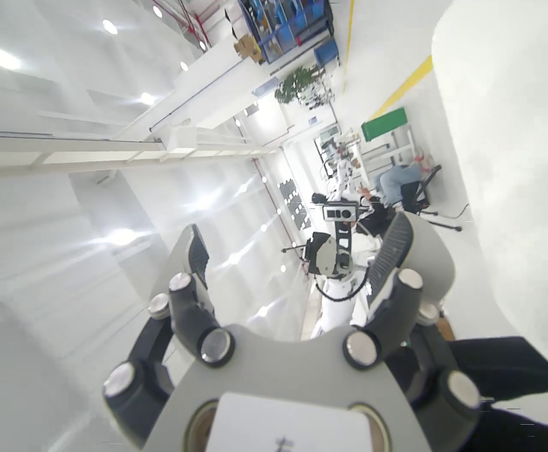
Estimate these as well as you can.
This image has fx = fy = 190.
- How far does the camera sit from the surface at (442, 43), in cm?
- 31.4 centimetres
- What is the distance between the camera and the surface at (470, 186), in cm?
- 36.8 centimetres
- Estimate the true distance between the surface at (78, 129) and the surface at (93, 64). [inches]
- 56.8 inches
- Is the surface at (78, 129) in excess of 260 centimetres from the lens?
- yes
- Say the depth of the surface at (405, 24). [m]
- 1.616 metres
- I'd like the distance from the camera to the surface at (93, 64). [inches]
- 152.7 inches
